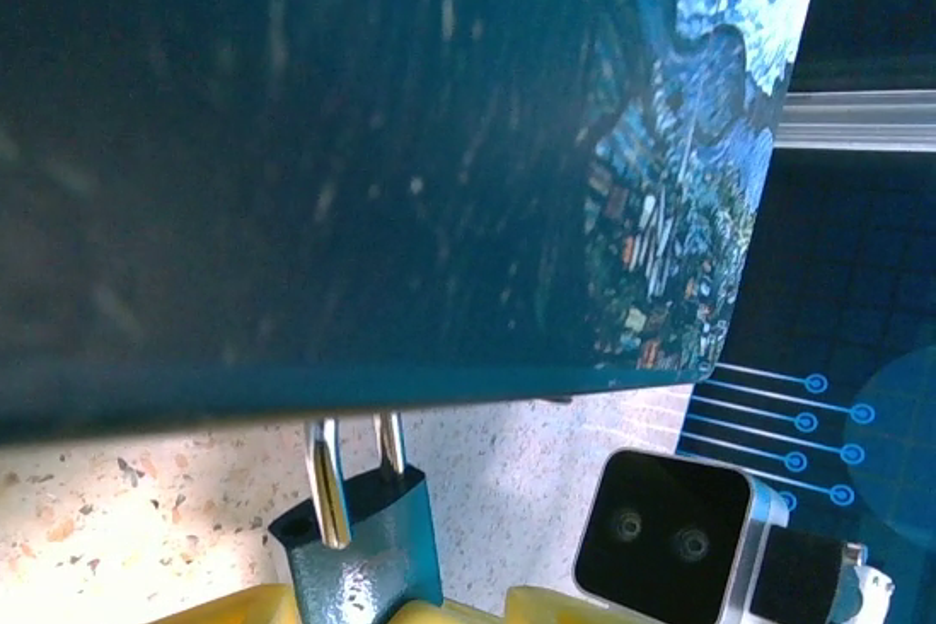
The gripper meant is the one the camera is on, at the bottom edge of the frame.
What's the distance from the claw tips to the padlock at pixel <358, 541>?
approximately 1.3 centimeters
